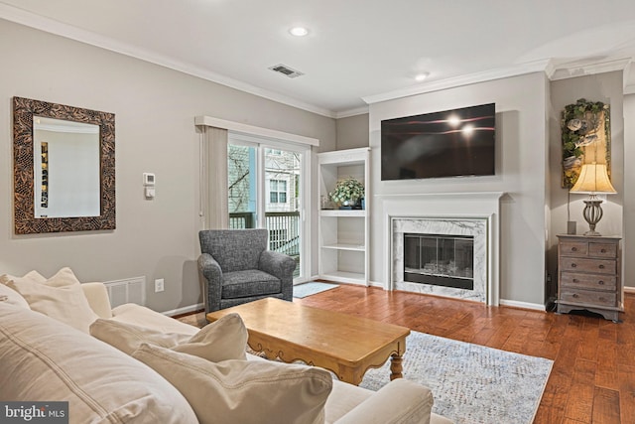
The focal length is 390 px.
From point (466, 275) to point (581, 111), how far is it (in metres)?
2.14

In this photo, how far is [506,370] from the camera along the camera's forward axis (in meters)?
2.59

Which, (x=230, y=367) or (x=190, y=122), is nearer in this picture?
(x=230, y=367)

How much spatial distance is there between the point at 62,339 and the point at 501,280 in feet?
14.3

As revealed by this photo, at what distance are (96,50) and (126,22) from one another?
48cm

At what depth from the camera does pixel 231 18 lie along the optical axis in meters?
3.04

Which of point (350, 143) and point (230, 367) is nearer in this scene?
point (230, 367)

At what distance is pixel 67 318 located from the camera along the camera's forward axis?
66.9 inches

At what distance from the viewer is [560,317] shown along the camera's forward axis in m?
3.83

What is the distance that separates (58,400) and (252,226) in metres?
4.25

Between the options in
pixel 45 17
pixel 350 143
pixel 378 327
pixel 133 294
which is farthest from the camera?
pixel 350 143

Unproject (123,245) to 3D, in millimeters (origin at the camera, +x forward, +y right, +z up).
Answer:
(3529, -1772, -308)

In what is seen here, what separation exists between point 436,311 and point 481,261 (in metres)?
0.83

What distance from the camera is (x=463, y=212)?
14.6 ft

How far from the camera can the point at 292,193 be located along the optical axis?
5492 mm

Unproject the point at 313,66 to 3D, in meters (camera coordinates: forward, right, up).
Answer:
(4.09, -0.05, 1.55)

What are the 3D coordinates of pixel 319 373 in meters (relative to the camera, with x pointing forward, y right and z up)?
(0.79, 0.01, -0.33)

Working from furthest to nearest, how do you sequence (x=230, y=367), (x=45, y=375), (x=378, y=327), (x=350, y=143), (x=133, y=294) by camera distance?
(x=350, y=143)
(x=133, y=294)
(x=378, y=327)
(x=230, y=367)
(x=45, y=375)

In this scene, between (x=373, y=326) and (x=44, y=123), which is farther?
(x=44, y=123)

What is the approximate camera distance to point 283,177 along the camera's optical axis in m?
5.32

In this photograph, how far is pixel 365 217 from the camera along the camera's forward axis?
5367 millimetres

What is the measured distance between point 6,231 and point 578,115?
17.7ft

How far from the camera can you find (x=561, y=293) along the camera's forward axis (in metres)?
3.90
